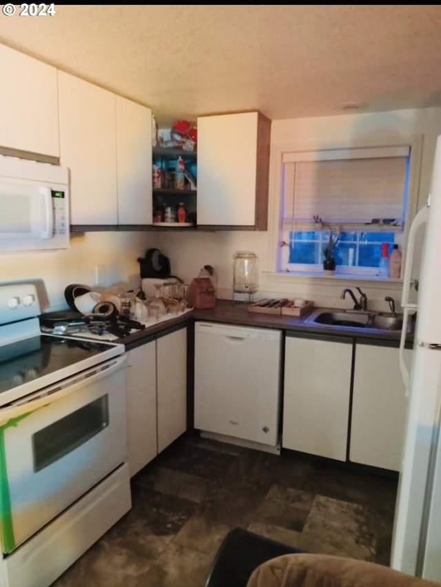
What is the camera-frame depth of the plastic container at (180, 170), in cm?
309.6
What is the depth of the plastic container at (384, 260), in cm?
293.6
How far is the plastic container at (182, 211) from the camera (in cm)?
310.7
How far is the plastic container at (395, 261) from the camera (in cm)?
284.2
